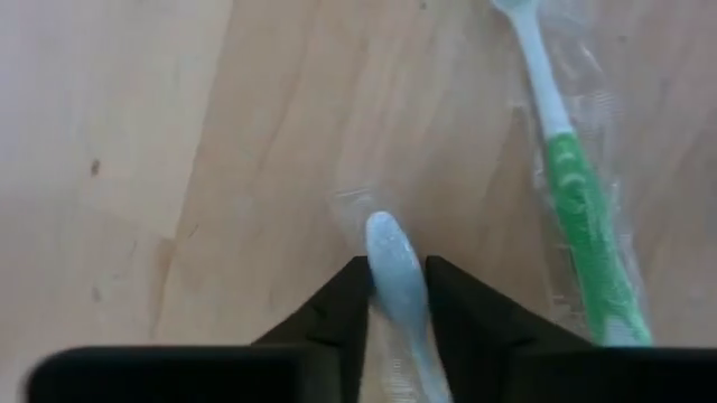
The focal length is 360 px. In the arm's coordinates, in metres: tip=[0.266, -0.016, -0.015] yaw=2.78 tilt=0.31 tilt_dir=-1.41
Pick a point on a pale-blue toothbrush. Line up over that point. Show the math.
Pale-blue toothbrush: pixel (394, 263)
Spot straight below the gripper: (394, 268)
Offset right in the image ≈ 0.001 m
Offset up in the image ≈ 0.005 m
Image right, in the arm's axes = (cos(yaw), sin(yaw)) = (cos(2.78), sin(2.78)) = (-0.935, 0.354)
Image up, in the arm's axes = (-sin(yaw), cos(yaw)) = (-0.354, -0.935)
Move = offset right * image right + offset up * image up = 0.001 * (-0.935, 0.354) + 0.005 * (-0.354, -0.935) = (-0.003, -0.004) m
Target = tip + move = (0.266, -0.016) + (-0.003, -0.004) = (0.263, -0.020) m
Length of the move = sqrt((-0.003)^2 + (-0.004)^2) = 0.005 m
Lined up already (within 0.02 m)? 0.005 < 0.02, so yes
